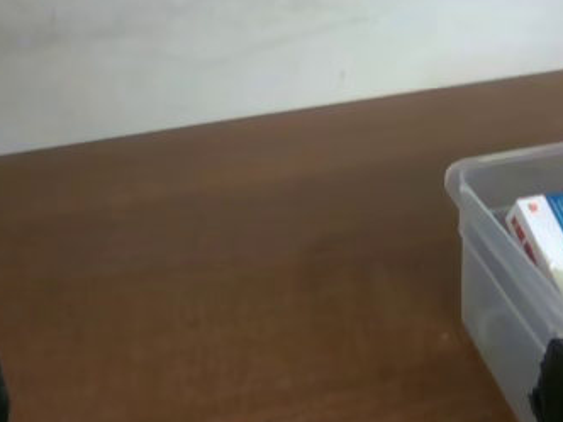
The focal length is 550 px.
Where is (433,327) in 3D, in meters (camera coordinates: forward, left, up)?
(0.332, -0.090, -0.069)

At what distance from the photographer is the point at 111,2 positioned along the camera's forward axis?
0.53m

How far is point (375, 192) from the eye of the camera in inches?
18.18

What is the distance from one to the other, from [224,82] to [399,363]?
378 millimetres

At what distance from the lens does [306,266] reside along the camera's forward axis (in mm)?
391

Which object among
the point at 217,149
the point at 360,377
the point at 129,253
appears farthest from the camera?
the point at 217,149

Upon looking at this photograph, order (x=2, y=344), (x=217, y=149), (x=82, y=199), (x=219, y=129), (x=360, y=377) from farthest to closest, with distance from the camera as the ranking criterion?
(x=219, y=129), (x=217, y=149), (x=82, y=199), (x=2, y=344), (x=360, y=377)

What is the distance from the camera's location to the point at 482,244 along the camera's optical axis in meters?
0.27

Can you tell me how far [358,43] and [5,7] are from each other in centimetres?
35.8

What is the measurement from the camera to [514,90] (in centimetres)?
60.5

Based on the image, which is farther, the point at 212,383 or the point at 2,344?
the point at 2,344

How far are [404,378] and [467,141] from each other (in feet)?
0.94

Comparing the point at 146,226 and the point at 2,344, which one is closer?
the point at 2,344

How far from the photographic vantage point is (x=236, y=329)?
34.7 centimetres

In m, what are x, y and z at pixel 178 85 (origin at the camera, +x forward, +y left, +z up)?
(0.585, 0.110, 0.135)

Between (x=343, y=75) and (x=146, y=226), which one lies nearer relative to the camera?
(x=146, y=226)

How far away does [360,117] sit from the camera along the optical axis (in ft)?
1.93

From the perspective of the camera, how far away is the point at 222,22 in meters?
0.56

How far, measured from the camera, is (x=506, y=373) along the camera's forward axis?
10.97 inches

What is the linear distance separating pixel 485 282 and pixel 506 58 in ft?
1.42

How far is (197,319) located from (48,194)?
0.24 meters

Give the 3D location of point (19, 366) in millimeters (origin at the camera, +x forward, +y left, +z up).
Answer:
(339, 160, -95)

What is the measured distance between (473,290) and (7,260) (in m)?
0.35
